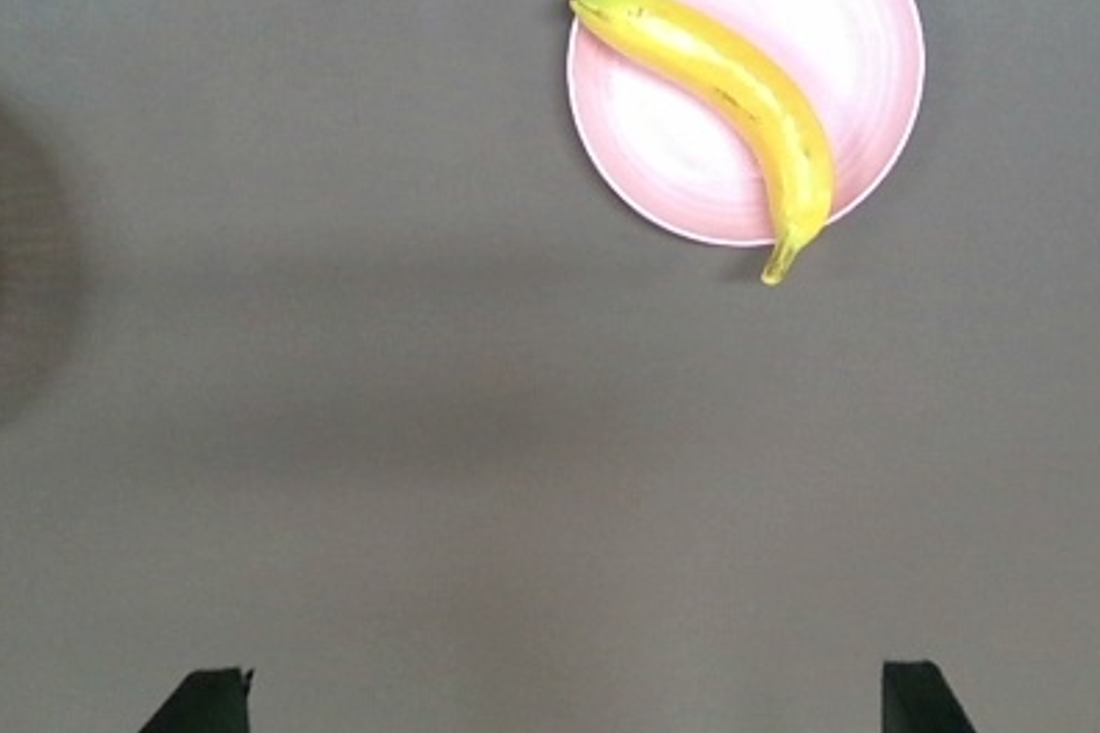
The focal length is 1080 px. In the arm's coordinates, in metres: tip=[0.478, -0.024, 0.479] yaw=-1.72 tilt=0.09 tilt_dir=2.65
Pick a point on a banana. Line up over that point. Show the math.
Banana: at (659, 31)
Going straight down, the gripper lands at: (634, 235)
Offset right in the picture ≈ 0.016 m
Offset up in the picture ≈ 0.116 m
Picture right, in the arm's axes = (cos(yaw), sin(yaw)) = (cos(-1.72), sin(-1.72)) = (-0.149, -0.989)
Picture up, in the arm's axes = (-sin(yaw), cos(yaw)) = (0.989, -0.149)
Move = offset right × picture right + offset up × picture up = 0.016 × (-0.149, -0.989) + 0.116 × (0.989, -0.149) = (0.112, -0.033) m
Target = tip + move = (0.478, -0.024) + (0.112, -0.033) = (0.590, -0.057) m
Distance to move = √(0.112² + (-0.033)²) = 0.117 m
Already lined up (within 0.02 m)? 0.117 ≥ 0.02, so no
